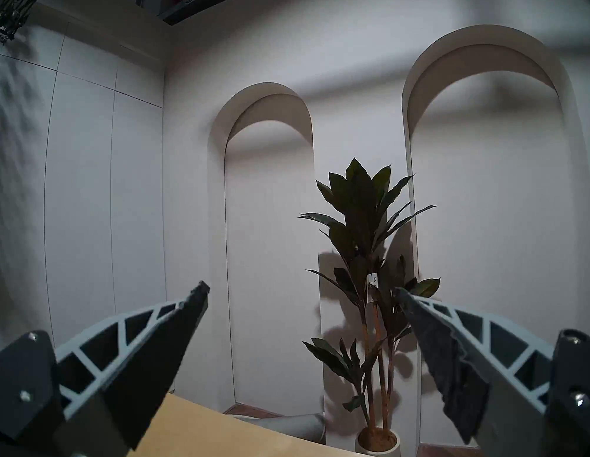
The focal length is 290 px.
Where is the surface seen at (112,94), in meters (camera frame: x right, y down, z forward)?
(-1.196, -0.862, 1.708)

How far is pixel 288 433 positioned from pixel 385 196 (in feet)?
4.22

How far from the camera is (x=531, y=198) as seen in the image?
121.6 cm

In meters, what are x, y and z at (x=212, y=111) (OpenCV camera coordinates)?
(-0.563, -0.794, 1.891)

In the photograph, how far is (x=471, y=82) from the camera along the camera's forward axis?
1.34m

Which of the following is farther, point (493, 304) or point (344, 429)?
point (344, 429)

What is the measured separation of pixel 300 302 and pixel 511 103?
1.62 metres

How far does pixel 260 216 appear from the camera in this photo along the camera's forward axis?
6.375 feet

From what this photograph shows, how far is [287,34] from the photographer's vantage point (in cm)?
163.9

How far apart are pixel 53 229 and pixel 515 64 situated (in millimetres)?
2595

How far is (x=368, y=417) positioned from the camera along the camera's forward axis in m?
1.27

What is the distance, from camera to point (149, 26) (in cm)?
191.9

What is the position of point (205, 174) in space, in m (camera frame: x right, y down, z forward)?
(-0.606, -0.367, 1.919)

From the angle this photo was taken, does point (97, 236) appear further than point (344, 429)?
Yes

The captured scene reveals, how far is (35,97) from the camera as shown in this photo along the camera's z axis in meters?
1.28

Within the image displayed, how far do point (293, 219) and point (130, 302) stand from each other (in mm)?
1192

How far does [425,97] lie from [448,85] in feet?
0.44

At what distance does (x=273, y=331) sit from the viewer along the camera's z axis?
1.89 meters

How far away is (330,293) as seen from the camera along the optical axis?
151.0cm

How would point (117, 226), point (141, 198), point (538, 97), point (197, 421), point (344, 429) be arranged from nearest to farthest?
point (197, 421), point (538, 97), point (344, 429), point (117, 226), point (141, 198)

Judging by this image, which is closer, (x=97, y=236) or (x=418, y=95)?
(x=418, y=95)

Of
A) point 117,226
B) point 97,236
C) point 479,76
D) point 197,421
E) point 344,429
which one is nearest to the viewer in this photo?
point 197,421

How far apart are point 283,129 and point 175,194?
900mm
